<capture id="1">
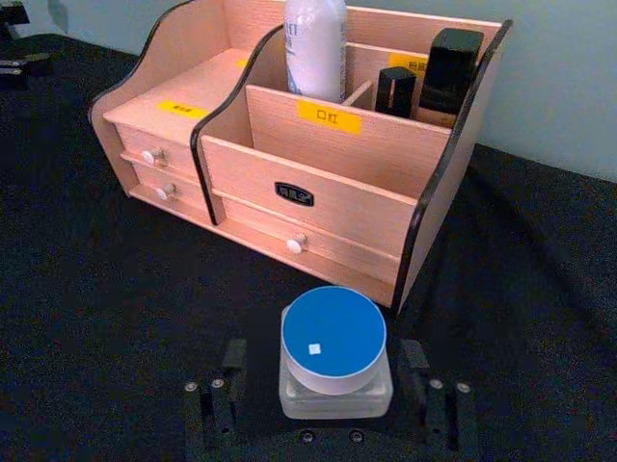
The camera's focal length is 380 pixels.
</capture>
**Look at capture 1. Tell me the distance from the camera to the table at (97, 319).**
271 mm.

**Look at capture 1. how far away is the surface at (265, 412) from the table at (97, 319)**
142 mm.

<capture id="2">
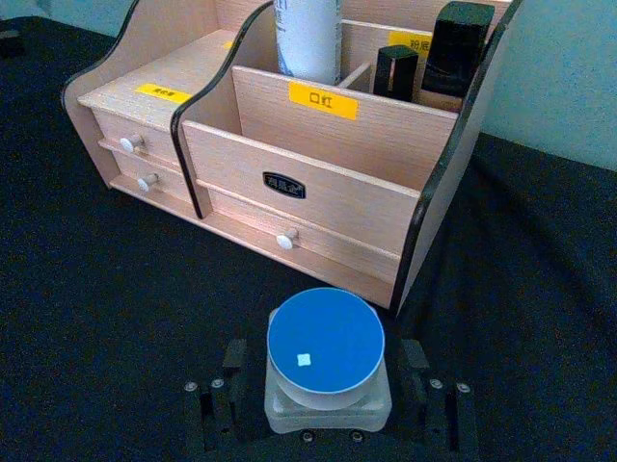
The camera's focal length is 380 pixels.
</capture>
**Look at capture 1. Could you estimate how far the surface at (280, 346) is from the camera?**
250 mm.

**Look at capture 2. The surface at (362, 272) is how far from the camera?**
259 mm.

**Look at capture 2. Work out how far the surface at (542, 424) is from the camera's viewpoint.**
194 mm.

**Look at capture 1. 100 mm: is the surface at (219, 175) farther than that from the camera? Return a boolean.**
True

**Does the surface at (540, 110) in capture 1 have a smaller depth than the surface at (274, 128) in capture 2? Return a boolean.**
False

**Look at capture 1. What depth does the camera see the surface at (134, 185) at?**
364 mm.

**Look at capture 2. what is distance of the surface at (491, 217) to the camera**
296 mm.

